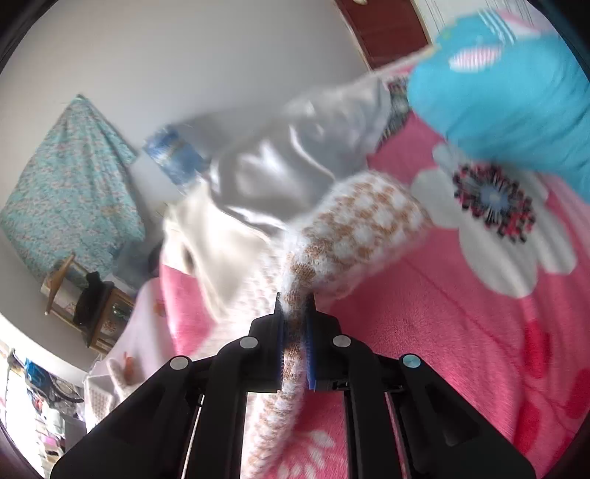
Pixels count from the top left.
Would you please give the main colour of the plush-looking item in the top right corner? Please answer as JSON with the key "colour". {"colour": "turquoise blue"}
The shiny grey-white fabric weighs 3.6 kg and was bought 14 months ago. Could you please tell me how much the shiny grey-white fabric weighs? 3.6 kg
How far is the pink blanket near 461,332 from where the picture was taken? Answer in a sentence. The camera depth at the pink blanket near 461,332 is 14.5 centimeters.
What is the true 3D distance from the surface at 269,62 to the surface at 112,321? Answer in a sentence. The distance separating the surface at 269,62 and the surface at 112,321 is roughly 238.9 centimeters.
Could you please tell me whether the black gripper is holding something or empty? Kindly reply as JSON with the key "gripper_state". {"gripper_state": "holding something"}
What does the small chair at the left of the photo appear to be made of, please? Mostly wood
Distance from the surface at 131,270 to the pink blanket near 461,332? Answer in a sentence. Between the pink blanket near 461,332 and the surface at 131,270, the distance is 181.1 centimeters.
